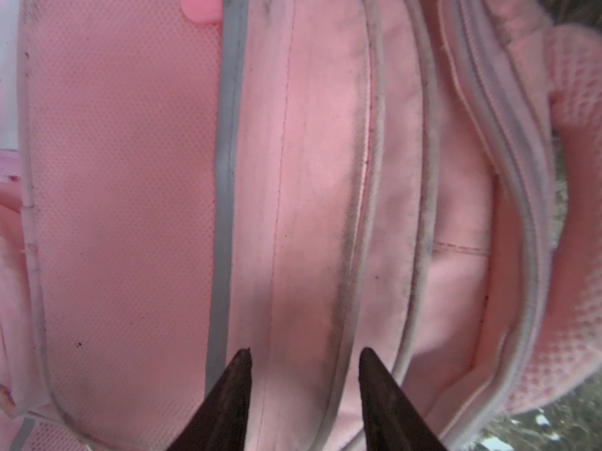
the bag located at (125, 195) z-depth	11.1 cm
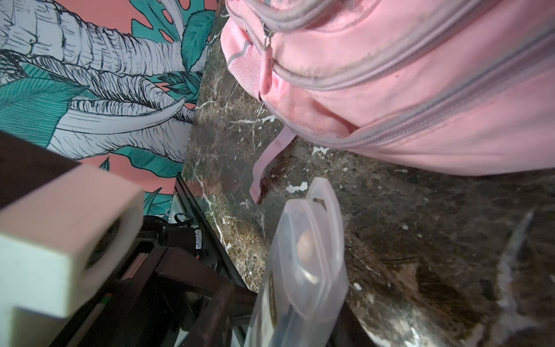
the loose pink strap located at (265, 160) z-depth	24.7 cm
